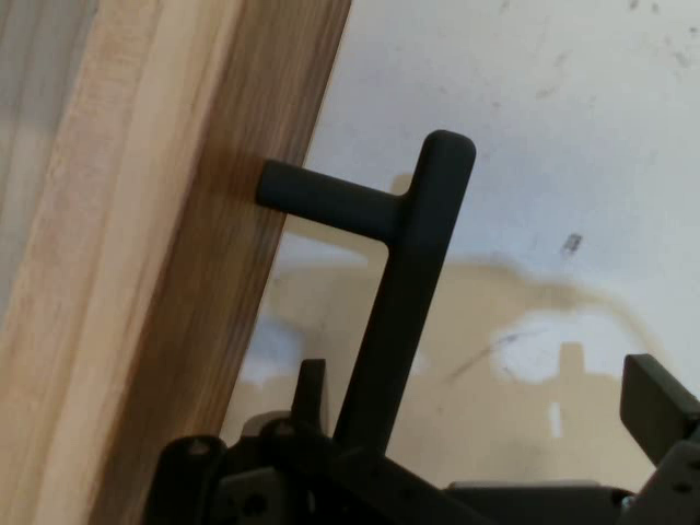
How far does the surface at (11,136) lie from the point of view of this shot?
26.6 centimetres
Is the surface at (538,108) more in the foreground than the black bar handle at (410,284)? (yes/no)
no
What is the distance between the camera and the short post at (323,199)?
17.6 centimetres
